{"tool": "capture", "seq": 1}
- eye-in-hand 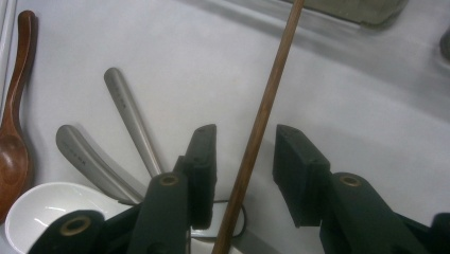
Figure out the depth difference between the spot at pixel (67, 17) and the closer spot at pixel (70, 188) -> 0.061 m.
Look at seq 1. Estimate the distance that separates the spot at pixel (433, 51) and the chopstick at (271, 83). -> 0.081 m.
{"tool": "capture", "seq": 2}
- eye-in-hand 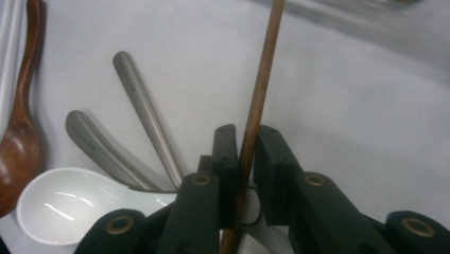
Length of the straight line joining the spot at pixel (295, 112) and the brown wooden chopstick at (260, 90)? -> 0.022 m.
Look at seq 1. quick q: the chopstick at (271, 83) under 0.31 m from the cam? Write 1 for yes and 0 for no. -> 1
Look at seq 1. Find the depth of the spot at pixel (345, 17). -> 0.126 m.
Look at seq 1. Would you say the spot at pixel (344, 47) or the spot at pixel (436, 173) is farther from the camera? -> The spot at pixel (344, 47).
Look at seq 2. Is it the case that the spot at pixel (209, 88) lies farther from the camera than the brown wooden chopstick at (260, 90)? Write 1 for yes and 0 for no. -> 1
